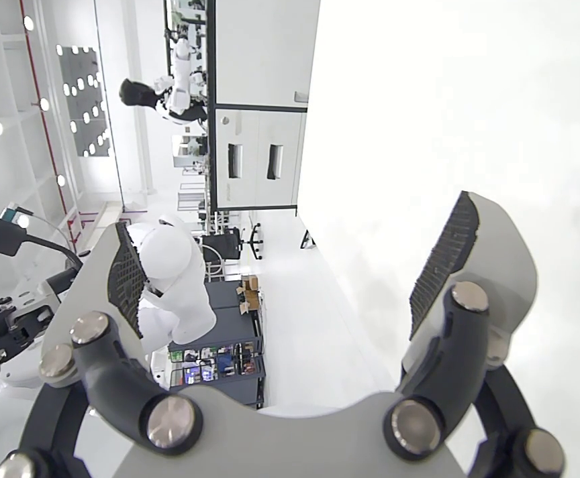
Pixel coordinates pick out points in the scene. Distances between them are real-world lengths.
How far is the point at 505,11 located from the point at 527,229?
0.18 metres

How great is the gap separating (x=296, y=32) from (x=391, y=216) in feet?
2.25

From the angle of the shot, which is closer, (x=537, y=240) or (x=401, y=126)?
(x=537, y=240)

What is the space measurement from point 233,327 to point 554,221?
506.9 centimetres

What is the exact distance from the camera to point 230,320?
16.557 feet

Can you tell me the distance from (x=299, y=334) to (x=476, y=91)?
3.31 m

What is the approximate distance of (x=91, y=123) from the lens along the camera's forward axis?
588.1cm

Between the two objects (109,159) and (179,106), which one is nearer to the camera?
(179,106)

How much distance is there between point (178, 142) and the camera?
6.14 meters

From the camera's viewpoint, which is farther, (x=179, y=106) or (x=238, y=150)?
(x=179, y=106)

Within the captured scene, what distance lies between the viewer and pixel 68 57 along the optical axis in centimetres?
542.9

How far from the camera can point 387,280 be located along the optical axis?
44.7 centimetres

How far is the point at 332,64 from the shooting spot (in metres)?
0.57

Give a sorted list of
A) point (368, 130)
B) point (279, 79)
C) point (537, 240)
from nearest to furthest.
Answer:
1. point (537, 240)
2. point (368, 130)
3. point (279, 79)

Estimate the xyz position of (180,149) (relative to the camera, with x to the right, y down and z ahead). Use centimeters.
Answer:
(-217.9, -170.4, 617.1)

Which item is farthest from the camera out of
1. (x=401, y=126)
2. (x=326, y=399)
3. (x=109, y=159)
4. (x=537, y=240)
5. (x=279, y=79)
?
(x=109, y=159)

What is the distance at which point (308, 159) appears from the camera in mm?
726

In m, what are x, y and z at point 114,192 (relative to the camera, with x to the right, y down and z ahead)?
(-3.557, -0.917, 6.426)

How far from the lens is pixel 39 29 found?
5124 mm

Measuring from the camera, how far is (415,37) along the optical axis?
0.34 metres

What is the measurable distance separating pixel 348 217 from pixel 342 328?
1.93 metres

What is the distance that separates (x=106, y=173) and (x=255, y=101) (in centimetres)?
647.3

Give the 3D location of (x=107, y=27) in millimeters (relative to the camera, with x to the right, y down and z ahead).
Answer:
(-3351, -3806, 5444)
